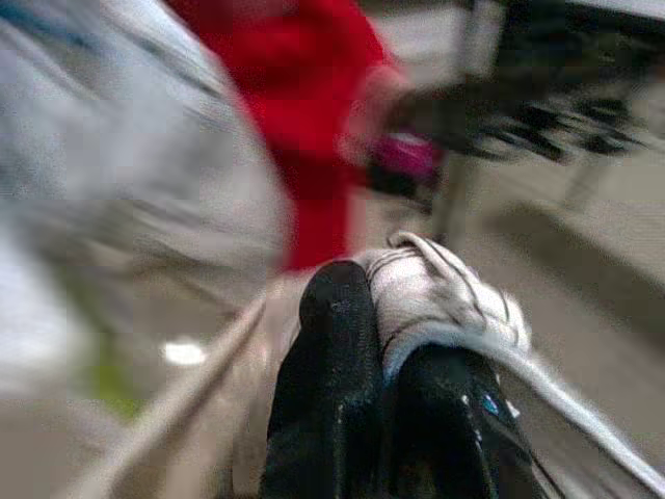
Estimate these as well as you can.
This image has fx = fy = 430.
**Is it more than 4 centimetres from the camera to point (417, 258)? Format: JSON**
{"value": true}

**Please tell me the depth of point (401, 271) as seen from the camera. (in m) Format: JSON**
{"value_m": 0.083}

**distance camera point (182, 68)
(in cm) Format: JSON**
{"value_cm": 32.4}

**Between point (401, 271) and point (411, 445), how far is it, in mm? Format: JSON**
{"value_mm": 33}

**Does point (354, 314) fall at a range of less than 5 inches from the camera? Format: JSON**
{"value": true}

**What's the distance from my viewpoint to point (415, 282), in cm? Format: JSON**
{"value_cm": 7.9}

